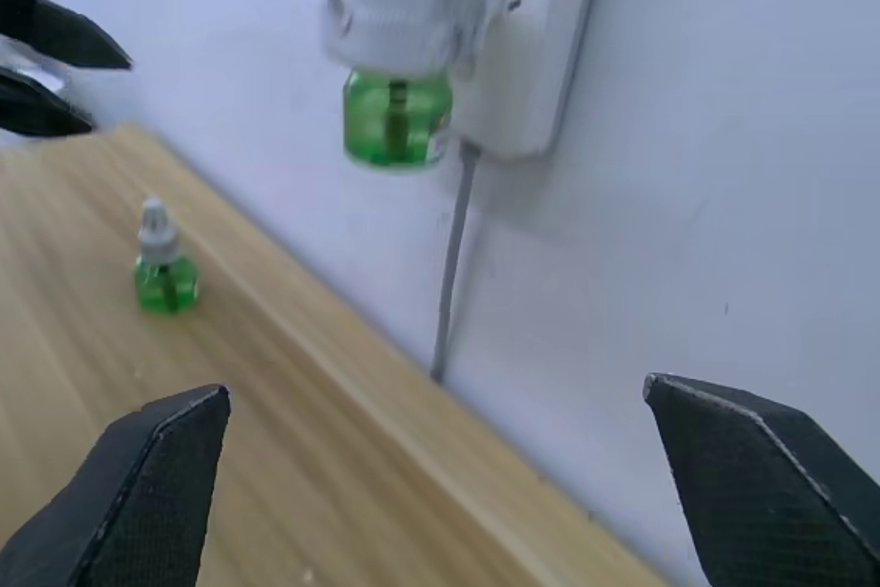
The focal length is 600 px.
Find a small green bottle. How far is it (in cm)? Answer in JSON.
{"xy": [166, 278], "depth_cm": 41.5}
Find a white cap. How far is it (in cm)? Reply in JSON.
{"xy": [160, 235], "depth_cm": 40.5}
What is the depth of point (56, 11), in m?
0.30
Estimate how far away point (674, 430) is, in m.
0.10
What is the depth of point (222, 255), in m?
0.47
